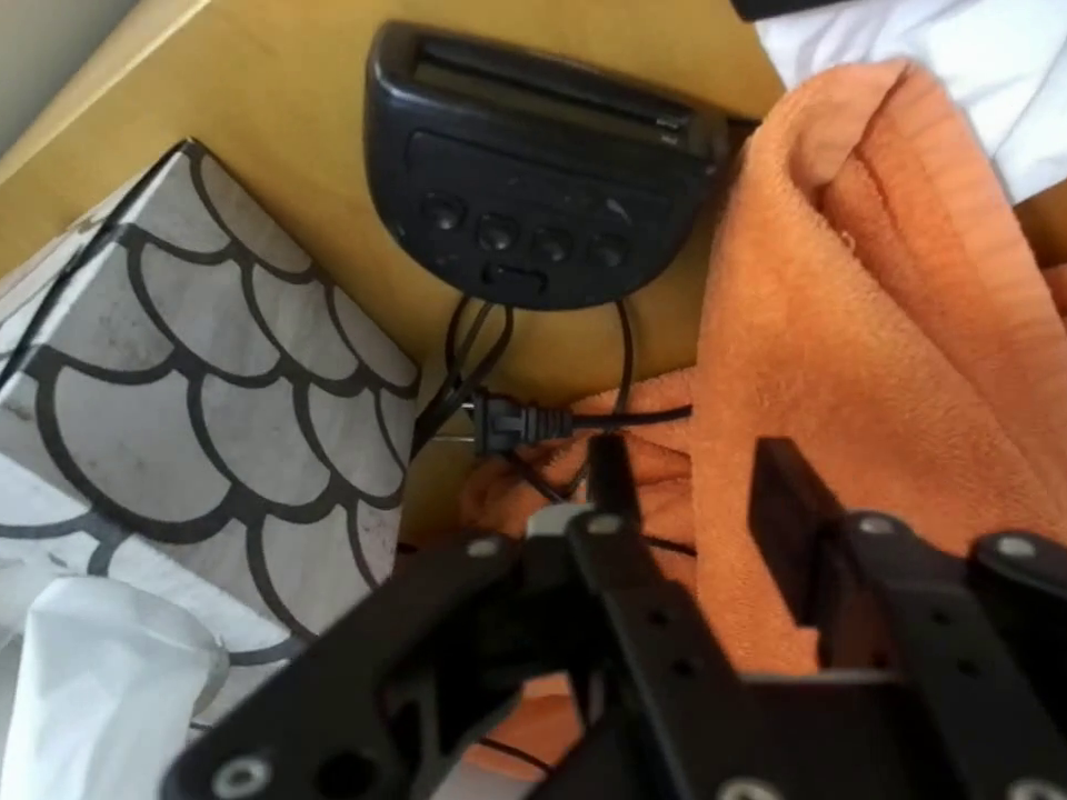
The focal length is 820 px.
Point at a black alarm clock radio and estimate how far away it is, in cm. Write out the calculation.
Position in the image: (544, 168)
Edge pixels: (364, 137), (694, 224)
Apparent size = sqrt((694 - 364)^2 + (224 - 137)^2) = 341 px
Actual size: about 9.0 cm
Distance = focal length * actual size / apparent size = 820 * 9.0 / 341 = 21.6 cm
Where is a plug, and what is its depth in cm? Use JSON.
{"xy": [520, 425], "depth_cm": 29.8}
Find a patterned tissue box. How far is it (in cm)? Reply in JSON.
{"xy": [231, 390], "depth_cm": 21.4}
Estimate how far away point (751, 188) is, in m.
0.222
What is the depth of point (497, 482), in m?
0.322
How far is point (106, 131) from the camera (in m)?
0.248
